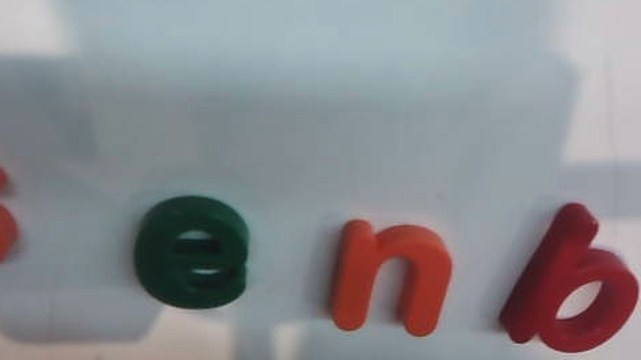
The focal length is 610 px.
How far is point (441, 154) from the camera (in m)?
0.117
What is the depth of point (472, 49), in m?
0.108
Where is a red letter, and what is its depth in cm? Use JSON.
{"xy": [564, 264], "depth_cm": 12.3}
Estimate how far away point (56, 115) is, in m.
0.111
